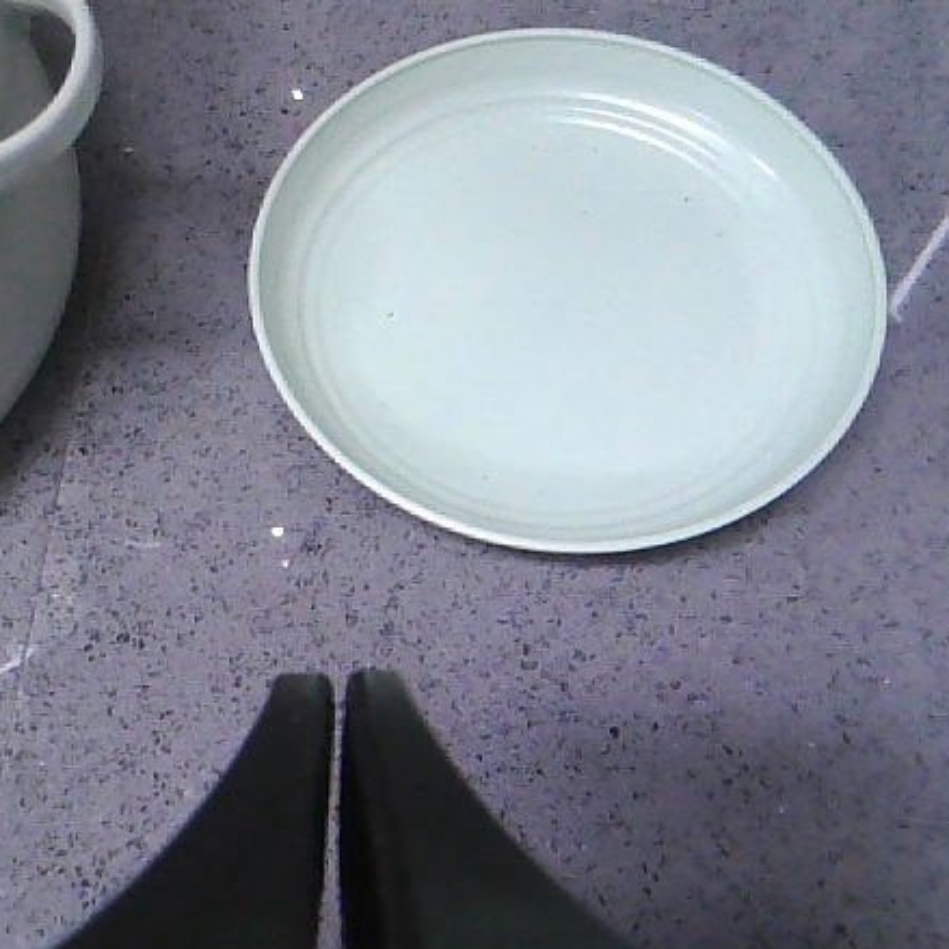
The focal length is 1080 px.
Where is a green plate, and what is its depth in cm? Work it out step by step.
Pixel: (569, 284)
Edge pixels: (256, 229), (881, 354)
Apparent span = √((881 - 256)² + (354 - 229)²) = 637 px
Real span ≈ 19.2 cm
Distance from the camera = focal length · real span / apparent span = 1080 · 19.2 / 637 = 32.6 cm
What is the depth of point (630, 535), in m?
0.308
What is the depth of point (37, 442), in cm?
35.1
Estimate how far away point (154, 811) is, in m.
0.301
